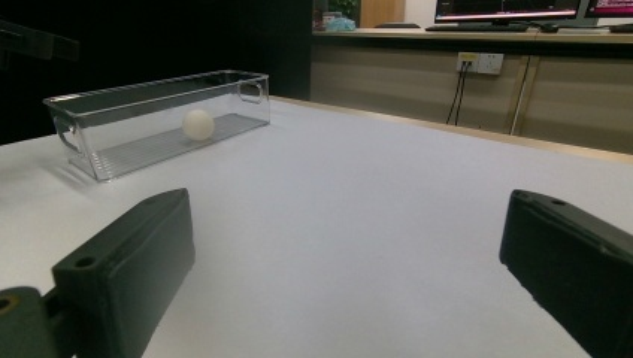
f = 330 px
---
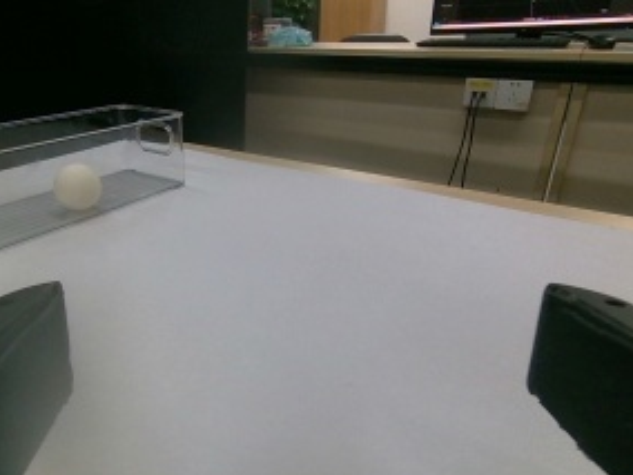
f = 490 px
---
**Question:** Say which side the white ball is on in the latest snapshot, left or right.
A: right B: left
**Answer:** B

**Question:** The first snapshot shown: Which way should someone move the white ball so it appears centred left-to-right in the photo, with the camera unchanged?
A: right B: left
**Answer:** A

